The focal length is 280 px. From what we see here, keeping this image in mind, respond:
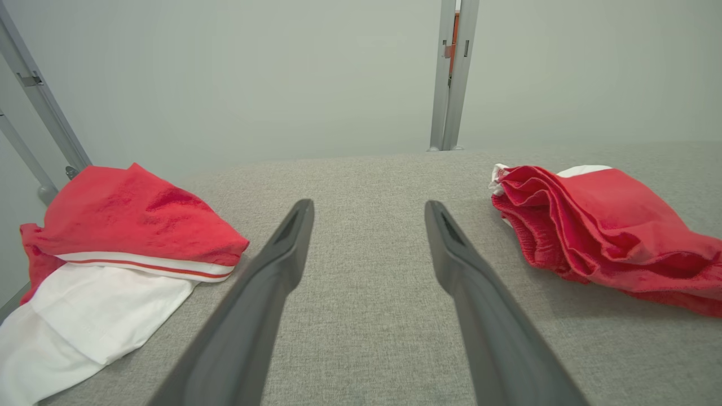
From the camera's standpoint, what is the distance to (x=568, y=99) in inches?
26.52

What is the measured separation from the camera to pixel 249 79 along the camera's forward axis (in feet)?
2.13

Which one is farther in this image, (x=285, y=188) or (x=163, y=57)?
(x=163, y=57)

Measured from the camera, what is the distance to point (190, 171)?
781 mm

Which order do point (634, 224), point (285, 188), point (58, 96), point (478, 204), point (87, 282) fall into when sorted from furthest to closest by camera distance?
point (58, 96) → point (285, 188) → point (478, 204) → point (87, 282) → point (634, 224)

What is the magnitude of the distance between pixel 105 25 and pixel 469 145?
2.983 ft

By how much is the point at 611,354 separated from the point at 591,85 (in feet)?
2.39

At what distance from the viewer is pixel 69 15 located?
22.13 inches

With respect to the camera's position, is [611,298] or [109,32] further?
[109,32]

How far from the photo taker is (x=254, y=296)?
64mm

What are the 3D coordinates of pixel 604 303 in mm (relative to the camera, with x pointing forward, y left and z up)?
(203, -186, -84)

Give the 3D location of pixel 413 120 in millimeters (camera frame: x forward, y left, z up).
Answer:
(706, -135, 187)

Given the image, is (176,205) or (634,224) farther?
(176,205)

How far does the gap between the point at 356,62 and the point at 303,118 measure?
0.618 feet

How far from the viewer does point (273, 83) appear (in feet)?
2.15

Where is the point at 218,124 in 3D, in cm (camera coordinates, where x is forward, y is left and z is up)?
(70.8, 36.8, 18.0)

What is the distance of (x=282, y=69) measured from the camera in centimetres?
63.6

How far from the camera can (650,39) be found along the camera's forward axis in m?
0.60

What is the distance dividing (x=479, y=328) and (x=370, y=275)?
0.586 ft

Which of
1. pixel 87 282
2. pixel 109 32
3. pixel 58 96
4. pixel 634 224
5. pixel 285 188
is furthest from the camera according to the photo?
pixel 58 96

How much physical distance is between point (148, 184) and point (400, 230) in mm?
235

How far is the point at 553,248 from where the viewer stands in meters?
0.21

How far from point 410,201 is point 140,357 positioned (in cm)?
27.6
